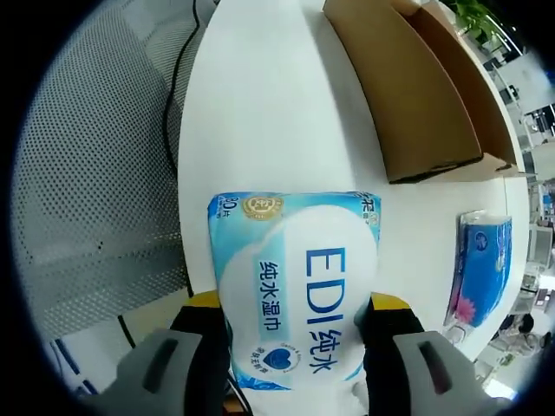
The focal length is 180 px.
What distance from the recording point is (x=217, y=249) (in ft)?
0.239

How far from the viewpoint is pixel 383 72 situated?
102mm

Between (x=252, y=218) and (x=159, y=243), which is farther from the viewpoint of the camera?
(x=159, y=243)

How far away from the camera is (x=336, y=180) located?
13.5cm

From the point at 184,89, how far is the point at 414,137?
0.211 meters

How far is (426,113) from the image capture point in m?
0.079

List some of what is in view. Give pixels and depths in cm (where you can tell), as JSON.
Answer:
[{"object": "box", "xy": [412, 87], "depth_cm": 8.1}, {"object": "grey mesh chair", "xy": [104, 191]}, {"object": "white table", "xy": [260, 113], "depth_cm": 13.0}, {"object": "blue packet", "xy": [480, 260]}]

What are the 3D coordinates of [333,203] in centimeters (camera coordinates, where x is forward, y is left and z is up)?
(8.0, -1.8, 0.4)

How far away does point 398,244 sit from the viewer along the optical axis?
0.140 metres

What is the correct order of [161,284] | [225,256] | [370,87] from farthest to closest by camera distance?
[370,87] > [161,284] > [225,256]

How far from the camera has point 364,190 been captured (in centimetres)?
13.7

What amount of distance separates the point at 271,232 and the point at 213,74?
0.541 ft

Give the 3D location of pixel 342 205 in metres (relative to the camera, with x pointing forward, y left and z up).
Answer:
(0.080, -0.022, 0.003)

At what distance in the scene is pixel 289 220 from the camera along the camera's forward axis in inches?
2.93

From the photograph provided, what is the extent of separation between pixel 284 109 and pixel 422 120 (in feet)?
0.346

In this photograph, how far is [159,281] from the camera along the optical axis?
4.01 inches

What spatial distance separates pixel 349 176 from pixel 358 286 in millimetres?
88
